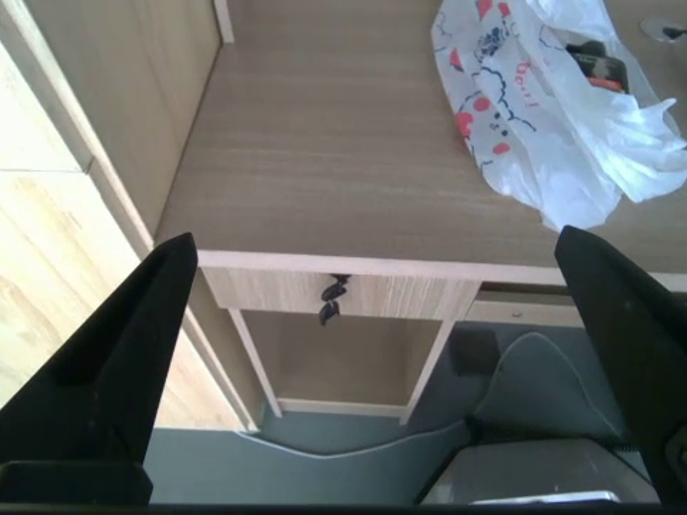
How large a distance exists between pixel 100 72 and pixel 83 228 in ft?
0.420

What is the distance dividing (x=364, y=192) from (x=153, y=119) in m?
0.205

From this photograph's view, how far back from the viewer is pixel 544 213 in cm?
43.8

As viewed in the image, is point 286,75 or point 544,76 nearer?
point 544,76

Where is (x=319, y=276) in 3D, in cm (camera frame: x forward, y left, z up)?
(47.2, 2.4, -2.0)

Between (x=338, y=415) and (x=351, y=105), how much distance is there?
70.8 centimetres

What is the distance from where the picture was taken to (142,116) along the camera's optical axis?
0.399 metres

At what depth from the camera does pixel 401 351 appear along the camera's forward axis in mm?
1003

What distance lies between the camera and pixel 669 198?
18.97 inches

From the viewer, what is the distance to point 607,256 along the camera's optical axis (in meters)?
0.110

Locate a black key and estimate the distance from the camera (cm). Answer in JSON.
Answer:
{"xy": [331, 298], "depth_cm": 47.7}

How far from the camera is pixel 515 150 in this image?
0.445 meters

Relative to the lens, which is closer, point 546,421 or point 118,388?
point 118,388

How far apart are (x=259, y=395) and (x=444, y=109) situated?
67.5cm

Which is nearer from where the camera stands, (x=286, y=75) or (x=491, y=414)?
(x=286, y=75)

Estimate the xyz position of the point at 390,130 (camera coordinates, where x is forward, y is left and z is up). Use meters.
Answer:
(0.522, -0.051, 0.137)

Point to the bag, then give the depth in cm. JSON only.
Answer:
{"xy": [546, 100], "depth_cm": 41.6}

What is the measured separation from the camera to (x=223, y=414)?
33.67 inches

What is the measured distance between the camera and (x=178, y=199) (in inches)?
18.10
